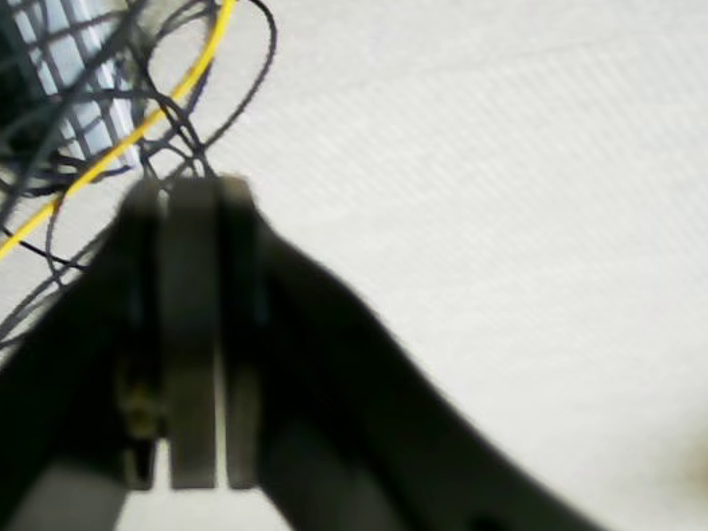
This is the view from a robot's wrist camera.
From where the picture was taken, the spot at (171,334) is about 90 millimetres away.
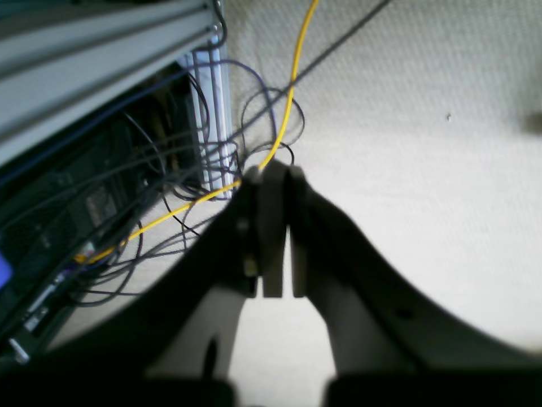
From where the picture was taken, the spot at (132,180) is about 581 millimetres away.
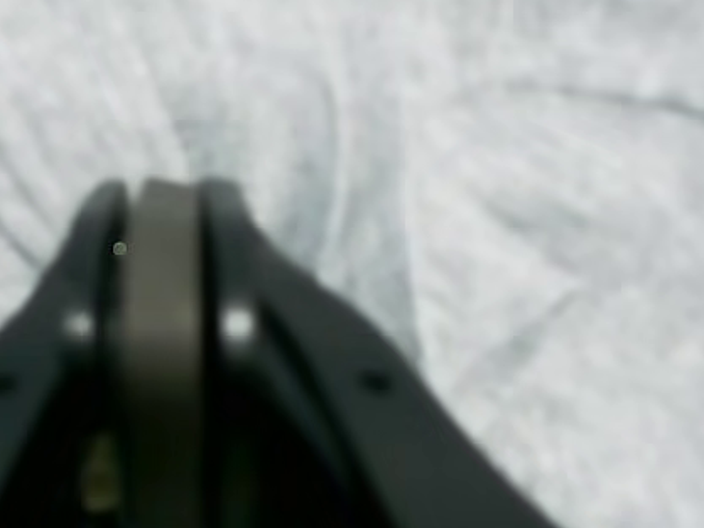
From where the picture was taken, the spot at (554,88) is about 160 millimetres away.
